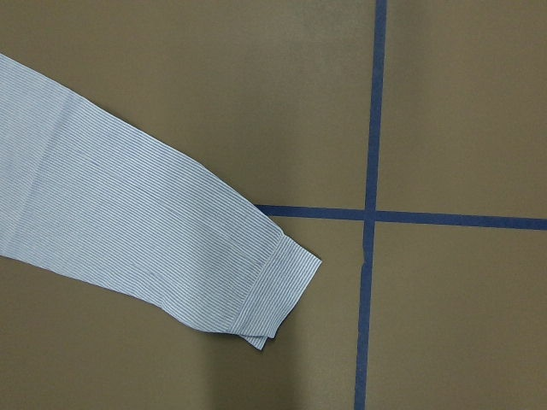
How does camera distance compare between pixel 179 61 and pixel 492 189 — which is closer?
pixel 492 189

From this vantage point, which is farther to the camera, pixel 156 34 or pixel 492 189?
pixel 156 34

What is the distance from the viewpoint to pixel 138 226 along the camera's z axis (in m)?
0.388

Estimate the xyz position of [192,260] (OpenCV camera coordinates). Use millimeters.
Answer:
(-79, 55, 379)

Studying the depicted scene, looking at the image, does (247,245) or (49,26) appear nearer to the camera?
(247,245)

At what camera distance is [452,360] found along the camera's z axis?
0.353 meters

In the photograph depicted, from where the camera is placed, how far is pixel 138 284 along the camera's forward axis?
38.4cm

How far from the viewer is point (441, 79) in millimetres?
353

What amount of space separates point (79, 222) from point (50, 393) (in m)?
0.176

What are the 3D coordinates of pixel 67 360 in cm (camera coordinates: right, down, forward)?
(-20.8, 15.7, 39.6)

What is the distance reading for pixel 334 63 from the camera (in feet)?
1.194

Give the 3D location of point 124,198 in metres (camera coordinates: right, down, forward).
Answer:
(-0.148, -0.005, 0.388)

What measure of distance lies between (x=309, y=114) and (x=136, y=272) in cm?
22.6

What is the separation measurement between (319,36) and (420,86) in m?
0.104

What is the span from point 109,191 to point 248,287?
166 mm

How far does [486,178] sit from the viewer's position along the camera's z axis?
349mm

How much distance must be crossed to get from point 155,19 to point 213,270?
0.821 feet

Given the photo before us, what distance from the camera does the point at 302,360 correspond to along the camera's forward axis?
0.369 metres

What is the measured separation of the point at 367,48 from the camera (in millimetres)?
360

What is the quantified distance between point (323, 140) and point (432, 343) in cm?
20.9

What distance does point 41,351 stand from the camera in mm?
399
